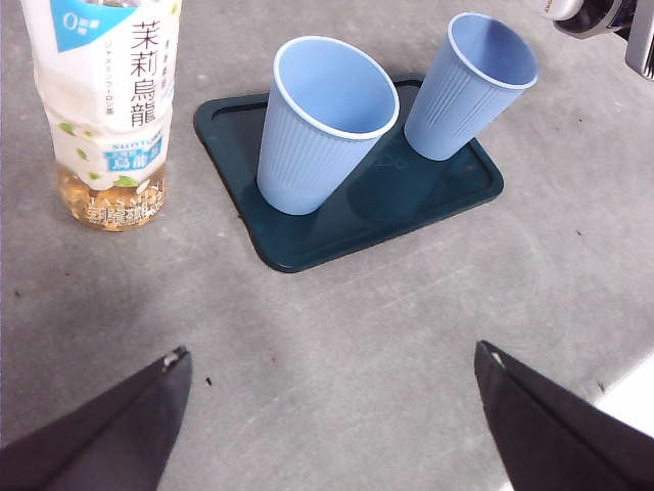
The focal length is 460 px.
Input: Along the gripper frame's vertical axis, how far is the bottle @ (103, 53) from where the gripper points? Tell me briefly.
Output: Move the gripper 0.078 m up.
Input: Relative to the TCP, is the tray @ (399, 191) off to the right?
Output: Yes.
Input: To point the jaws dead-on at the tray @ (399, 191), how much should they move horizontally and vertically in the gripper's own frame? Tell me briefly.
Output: It's 0.056 m right and 0.027 m down.
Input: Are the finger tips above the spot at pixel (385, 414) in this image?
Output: Yes.
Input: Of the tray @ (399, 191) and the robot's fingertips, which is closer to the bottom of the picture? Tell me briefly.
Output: The robot's fingertips are nearer the bottom of the picture than the tray @ (399, 191).
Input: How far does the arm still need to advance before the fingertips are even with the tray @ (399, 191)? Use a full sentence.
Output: Along the tool axis, the tray @ (399, 191) sits beyond the tool tip by 0.297 m.
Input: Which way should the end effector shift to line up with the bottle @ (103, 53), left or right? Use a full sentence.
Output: To grasp the bottle @ (103, 53), the jaws have to slide left.
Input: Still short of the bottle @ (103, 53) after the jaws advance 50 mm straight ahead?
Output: Yes.
